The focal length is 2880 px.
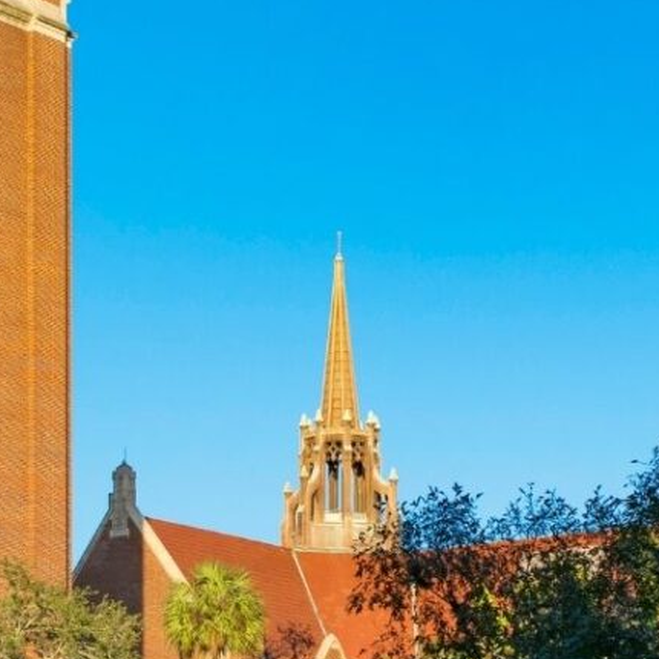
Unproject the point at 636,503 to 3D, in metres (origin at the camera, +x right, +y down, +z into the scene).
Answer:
(3.00, 1.69, 28.20)

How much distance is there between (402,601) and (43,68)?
1791 inches

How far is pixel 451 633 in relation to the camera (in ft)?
99.6

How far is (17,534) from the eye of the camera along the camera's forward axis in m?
71.4

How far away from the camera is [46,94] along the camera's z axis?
2916 inches

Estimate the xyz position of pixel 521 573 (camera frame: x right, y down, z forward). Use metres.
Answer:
(1.98, 2.52, 29.81)

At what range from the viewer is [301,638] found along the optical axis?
153 feet

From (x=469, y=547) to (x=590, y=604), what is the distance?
2.77 metres

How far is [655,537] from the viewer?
27823 mm

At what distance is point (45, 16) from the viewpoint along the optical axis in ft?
244

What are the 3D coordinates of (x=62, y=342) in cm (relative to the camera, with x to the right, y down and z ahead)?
(-689, 34, 7402)

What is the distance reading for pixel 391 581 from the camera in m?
31.2

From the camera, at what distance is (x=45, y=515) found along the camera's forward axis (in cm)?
7206

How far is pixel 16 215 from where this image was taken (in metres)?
73.5
